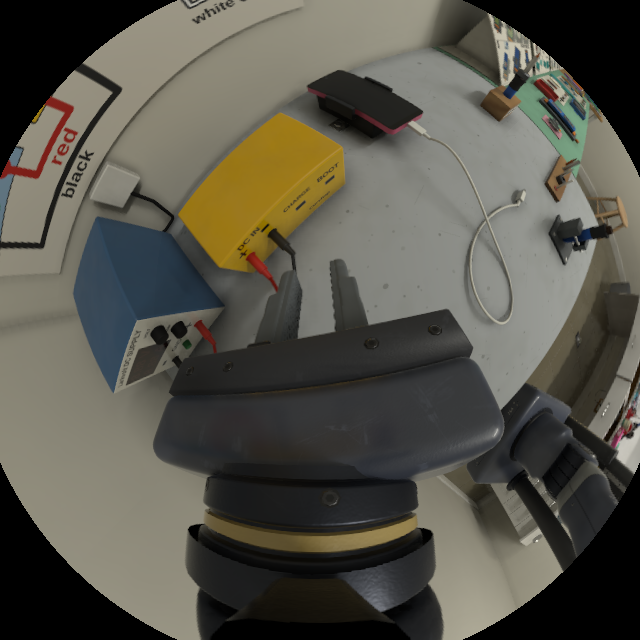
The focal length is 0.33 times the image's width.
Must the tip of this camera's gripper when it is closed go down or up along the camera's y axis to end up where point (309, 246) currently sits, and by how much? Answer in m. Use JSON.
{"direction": "up", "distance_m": 0.058}

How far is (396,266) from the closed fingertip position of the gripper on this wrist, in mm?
132

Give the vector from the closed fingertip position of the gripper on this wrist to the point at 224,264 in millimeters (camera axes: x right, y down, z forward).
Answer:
(-90, -22, 34)

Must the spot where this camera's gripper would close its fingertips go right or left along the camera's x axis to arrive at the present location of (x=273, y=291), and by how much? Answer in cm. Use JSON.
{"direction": "left", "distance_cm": 5.6}

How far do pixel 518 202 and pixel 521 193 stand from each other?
0.020 metres

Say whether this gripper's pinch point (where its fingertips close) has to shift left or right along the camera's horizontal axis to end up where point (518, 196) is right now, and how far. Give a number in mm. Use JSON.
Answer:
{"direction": "right", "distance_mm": 314}

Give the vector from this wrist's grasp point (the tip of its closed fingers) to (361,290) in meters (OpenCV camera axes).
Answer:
(0.053, -0.003, 0.095)

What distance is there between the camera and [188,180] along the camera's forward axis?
245mm

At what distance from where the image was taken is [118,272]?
0.132 meters

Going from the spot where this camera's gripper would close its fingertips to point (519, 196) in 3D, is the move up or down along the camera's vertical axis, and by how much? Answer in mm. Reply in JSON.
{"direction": "up", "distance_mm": 160}

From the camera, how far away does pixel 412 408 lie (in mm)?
43

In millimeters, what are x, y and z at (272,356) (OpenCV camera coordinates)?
(-16, 12, 69)

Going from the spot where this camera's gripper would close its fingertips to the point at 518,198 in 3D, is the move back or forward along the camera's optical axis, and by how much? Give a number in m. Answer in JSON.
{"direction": "forward", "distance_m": 0.029}

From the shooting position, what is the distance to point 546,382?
2.940ft

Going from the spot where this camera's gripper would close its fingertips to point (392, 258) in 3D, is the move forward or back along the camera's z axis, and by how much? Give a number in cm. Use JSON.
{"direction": "forward", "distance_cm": 8.4}

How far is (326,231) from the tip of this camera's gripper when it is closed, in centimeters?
11.9

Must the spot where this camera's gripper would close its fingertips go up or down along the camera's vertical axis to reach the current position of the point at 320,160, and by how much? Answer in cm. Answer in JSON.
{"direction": "up", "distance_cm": 11.7}

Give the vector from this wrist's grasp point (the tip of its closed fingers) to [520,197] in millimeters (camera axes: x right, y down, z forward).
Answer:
(309, -155, 24)
